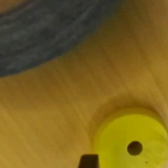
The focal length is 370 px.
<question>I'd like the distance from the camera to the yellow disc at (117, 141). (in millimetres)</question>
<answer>170 mm</answer>
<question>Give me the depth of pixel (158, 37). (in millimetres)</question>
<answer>168 mm</answer>
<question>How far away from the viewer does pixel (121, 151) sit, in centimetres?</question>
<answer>17.2 cm</answer>
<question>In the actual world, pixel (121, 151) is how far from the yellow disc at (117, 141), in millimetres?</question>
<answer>6 mm</answer>
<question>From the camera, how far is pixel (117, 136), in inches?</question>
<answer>6.7 in</answer>
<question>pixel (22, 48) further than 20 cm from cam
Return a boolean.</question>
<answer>false</answer>
